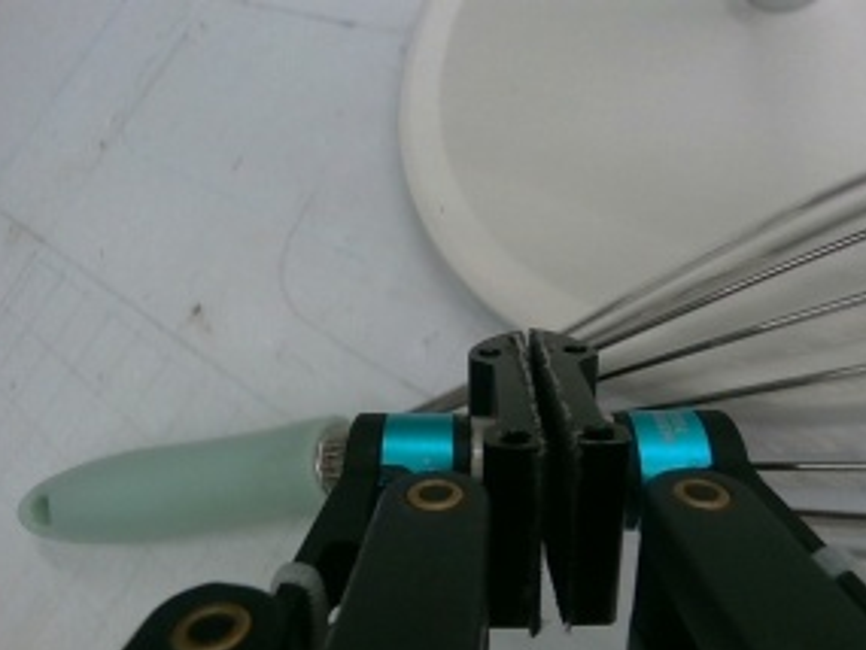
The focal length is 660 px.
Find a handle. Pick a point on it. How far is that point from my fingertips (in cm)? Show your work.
Where the fingertips would meet: pixel (510, 402), depth ~ 11.2 cm
Handle: pixel (180, 484), depth ~ 17.5 cm
Forward = object depth - fingertip depth = 17.5 - 11.2 = 6.3 cm
Right of the fingertips ~ -8.3 cm
Down from the fingertips ~ 2.6 cm
Straight-line distance = sqrt(forward**2 + right**2 + down**2) = sqrt(6.3**2 + (-8.3)**2 + 2.6**2) = 10.7 cm
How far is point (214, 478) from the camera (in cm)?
17.2
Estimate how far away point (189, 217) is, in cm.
23.6
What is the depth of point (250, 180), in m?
0.230
